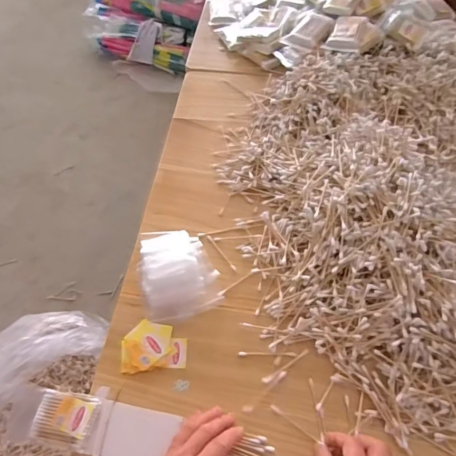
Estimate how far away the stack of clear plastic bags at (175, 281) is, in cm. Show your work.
Opposite edges: (179, 230), (179, 319)
Actual size ~ 12.4 cm
Apparent size = 319 - 230 = 89 px
Focal length ~ 400 px
Distance = focal length * actual size / apparent size = 400 * 12.4 / 89 = 55.7 cm
